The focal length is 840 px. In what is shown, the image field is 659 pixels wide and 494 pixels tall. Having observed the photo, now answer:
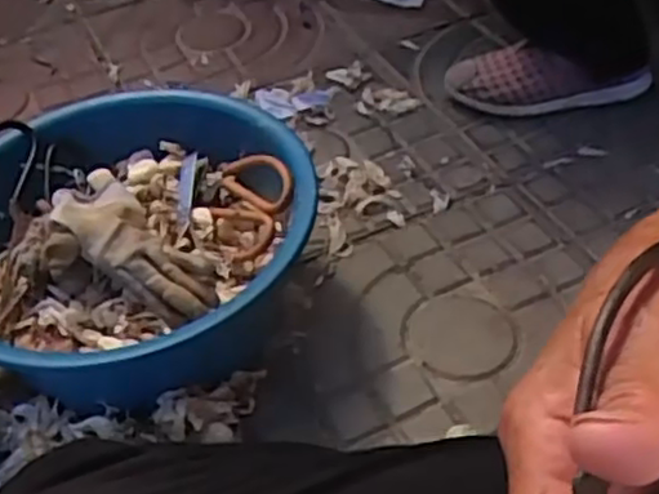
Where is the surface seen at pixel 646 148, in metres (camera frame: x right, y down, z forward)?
(0.319, -0.099, 0.863)

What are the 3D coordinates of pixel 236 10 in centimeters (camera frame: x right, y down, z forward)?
(-11.7, -29.8, 106.2)

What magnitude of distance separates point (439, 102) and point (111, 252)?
0.434 meters

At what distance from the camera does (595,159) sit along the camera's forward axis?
854 millimetres

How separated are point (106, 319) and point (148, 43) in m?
0.492

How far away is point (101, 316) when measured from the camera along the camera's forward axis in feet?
2.206

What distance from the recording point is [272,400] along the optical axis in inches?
27.74

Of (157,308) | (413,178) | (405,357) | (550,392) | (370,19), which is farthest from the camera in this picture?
(370,19)

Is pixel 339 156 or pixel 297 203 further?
pixel 339 156

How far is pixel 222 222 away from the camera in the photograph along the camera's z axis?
0.739m

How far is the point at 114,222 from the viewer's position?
26.13 inches

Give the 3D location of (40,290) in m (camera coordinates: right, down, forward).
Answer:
(-0.242, 0.037, 0.695)

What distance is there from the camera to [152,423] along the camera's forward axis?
65.8 cm

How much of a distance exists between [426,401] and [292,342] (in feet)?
0.419

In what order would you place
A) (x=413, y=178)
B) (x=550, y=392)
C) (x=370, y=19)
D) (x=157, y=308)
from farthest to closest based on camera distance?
(x=370, y=19), (x=413, y=178), (x=157, y=308), (x=550, y=392)

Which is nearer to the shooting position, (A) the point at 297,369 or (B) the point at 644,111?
(A) the point at 297,369

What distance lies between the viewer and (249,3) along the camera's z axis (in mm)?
1085

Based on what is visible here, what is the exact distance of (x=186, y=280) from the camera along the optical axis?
0.658m

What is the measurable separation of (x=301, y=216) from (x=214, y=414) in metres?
0.174

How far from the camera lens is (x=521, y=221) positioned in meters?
0.808

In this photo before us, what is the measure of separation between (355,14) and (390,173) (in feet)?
0.884

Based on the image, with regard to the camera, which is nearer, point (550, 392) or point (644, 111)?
point (550, 392)

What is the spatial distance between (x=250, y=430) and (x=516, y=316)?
0.823 feet
